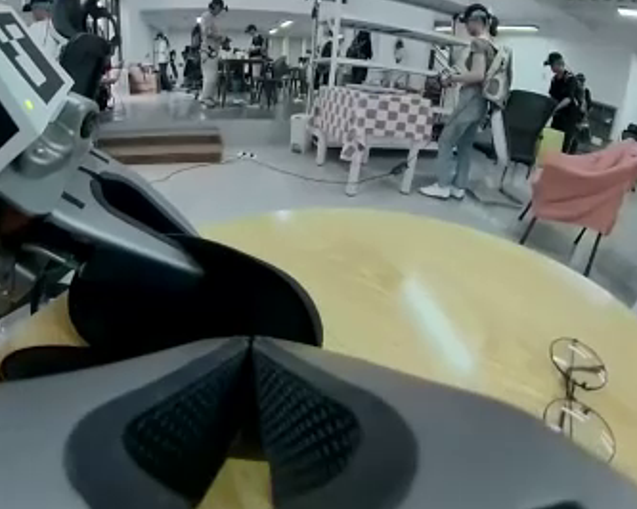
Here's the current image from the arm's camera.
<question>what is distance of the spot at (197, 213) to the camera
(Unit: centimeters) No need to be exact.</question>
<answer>163 centimeters</answer>
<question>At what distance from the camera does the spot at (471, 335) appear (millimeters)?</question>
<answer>221 millimeters</answer>
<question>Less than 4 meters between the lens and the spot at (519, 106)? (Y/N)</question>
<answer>Y</answer>
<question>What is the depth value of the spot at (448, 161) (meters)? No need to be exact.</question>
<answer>2.28 meters</answer>
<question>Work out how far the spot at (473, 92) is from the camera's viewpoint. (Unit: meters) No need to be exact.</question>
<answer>1.97 meters</answer>
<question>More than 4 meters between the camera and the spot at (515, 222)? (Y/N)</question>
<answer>N</answer>
